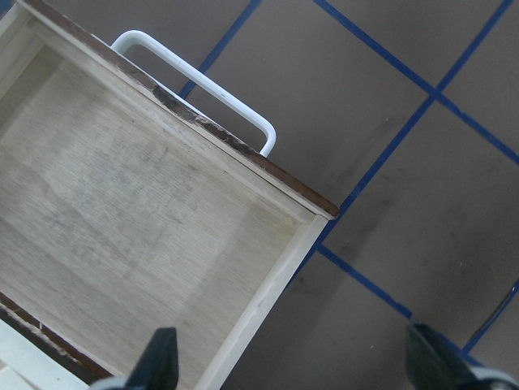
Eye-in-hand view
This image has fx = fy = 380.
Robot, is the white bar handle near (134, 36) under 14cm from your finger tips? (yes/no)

No

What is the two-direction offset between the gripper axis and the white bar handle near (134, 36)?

Left 12.3cm, up 17.7cm

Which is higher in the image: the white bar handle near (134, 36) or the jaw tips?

The white bar handle near (134, 36)

